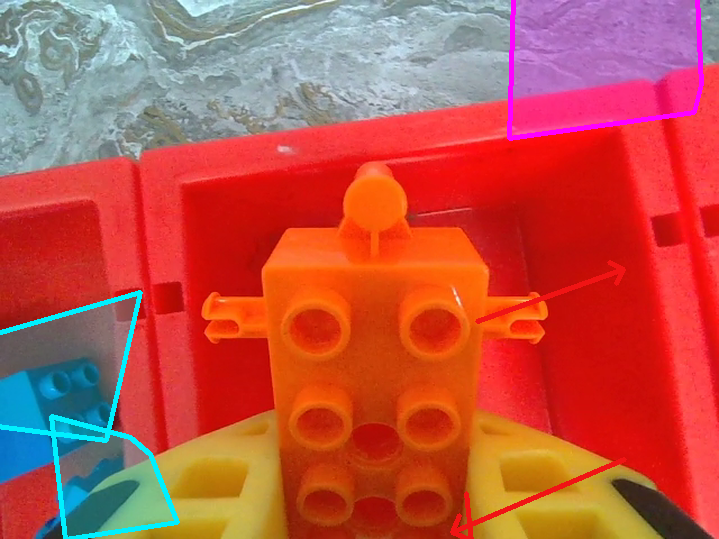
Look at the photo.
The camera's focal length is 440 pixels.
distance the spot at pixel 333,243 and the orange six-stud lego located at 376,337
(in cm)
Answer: 1.7 cm.
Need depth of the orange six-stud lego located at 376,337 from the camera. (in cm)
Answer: 6.7 cm.
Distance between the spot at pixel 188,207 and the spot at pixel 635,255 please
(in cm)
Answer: 10.3 cm.
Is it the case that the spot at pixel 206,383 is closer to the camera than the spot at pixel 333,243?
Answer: No.
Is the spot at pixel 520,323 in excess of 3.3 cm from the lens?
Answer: Yes.
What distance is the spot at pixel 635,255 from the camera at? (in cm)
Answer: 10.1 cm.
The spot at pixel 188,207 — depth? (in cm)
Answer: 10.0 cm.
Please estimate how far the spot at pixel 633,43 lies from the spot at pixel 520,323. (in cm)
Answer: 16.3 cm.
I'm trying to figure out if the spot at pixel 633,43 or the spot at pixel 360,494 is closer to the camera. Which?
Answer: The spot at pixel 360,494.
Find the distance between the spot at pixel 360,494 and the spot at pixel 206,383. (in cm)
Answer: 4.4 cm.
